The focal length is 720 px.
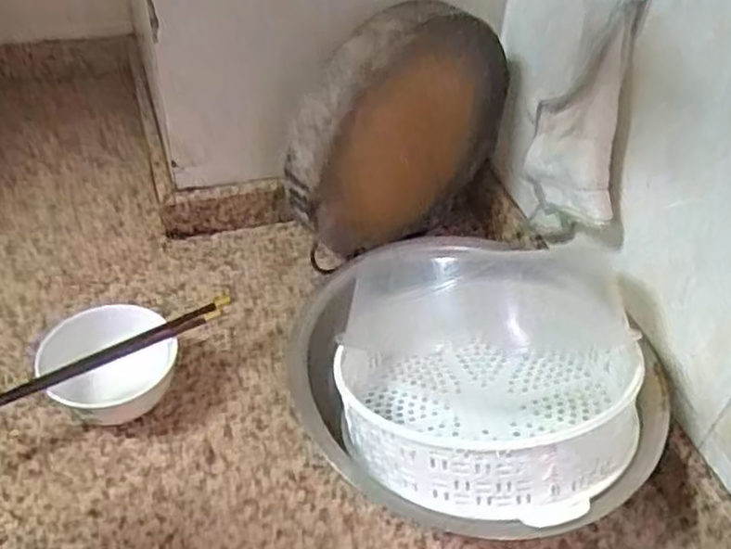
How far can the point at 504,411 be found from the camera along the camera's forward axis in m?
0.588

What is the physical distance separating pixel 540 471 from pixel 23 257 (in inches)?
21.62

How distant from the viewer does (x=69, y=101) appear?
0.951 metres

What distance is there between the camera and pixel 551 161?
2.095 feet

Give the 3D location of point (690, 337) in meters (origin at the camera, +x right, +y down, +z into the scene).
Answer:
(0.259, 0.050, 0.573)

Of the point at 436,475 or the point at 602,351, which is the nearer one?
the point at 436,475

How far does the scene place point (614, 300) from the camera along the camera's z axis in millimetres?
605

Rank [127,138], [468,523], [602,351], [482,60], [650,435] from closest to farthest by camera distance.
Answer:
[468,523] < [650,435] < [602,351] < [482,60] < [127,138]

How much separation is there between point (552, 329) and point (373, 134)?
0.824ft

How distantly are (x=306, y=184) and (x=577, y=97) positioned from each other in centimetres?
24.5

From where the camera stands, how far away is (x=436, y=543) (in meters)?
0.551

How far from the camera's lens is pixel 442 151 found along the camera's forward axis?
749 millimetres

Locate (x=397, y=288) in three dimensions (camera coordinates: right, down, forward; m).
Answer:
(0.027, 0.012, 0.607)

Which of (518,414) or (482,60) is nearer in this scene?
(518,414)

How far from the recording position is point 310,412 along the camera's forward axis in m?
0.550

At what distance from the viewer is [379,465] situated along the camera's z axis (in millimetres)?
518

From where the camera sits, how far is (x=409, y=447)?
1.619 feet

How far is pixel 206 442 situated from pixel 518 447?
26.9 cm

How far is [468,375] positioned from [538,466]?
15.9cm

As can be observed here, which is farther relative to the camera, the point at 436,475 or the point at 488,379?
the point at 488,379

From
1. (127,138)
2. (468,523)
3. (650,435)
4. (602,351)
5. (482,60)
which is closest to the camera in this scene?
(468,523)

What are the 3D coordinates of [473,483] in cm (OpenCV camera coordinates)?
(7.3, 14.2, 48.8)

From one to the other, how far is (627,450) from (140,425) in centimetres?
39.0
